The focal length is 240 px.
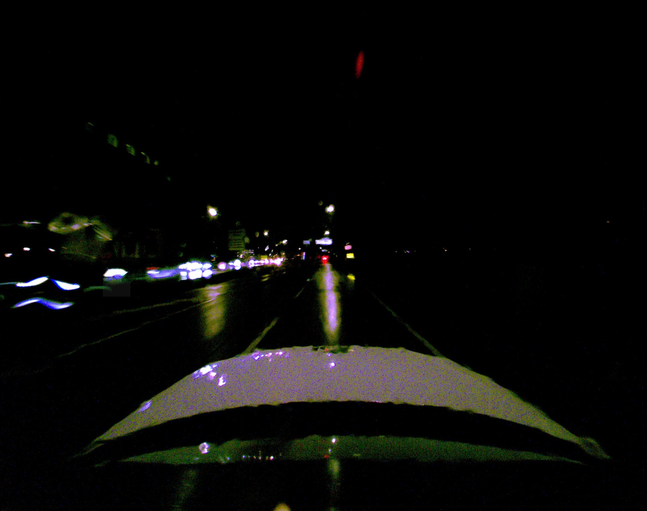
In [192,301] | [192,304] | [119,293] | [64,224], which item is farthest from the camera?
[64,224]

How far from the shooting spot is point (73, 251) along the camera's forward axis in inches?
1708

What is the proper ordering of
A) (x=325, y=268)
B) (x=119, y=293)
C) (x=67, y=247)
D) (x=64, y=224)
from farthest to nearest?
1. (x=325, y=268)
2. (x=67, y=247)
3. (x=64, y=224)
4. (x=119, y=293)

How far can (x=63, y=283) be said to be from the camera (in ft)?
37.5

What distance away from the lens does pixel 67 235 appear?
141 feet

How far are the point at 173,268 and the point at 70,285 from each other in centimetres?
3840

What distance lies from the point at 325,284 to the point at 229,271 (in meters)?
52.8

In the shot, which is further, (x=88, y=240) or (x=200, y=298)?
(x=88, y=240)

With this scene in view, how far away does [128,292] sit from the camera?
9.91 meters

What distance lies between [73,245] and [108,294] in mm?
50871

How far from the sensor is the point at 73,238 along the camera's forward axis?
143 feet

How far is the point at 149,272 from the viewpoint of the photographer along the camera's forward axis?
69.4 ft

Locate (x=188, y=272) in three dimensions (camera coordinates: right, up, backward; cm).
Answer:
(-1987, -263, -3455)

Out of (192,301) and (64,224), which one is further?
(64,224)

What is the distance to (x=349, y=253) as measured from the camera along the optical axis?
33.8 metres

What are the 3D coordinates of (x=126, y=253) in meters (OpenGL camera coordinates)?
(-36.21, 0.15, -43.50)

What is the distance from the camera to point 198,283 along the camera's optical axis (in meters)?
13.3

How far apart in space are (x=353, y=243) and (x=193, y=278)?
898 inches

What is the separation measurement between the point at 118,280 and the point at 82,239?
42.5 m

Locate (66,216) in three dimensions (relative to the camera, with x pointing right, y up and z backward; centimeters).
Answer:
(-2110, 300, -1955)

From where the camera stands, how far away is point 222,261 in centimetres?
2201

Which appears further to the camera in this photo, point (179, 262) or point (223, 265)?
point (179, 262)

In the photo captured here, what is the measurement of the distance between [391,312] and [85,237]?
58.8 meters
